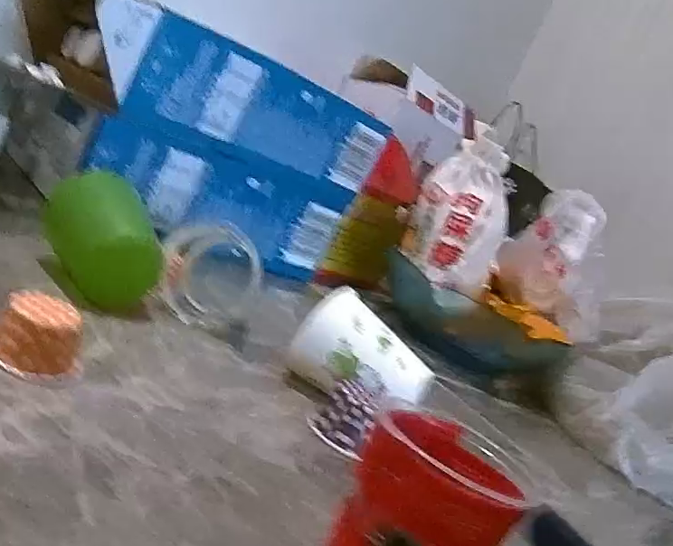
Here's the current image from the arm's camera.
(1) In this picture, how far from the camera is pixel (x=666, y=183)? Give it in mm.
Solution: 1057mm
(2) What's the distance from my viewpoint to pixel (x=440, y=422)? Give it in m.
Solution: 0.273m
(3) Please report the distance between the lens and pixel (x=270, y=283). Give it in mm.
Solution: 678mm
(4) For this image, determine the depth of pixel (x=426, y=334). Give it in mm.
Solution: 743mm
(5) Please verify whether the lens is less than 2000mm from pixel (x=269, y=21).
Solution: yep
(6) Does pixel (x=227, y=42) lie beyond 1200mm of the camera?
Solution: nope
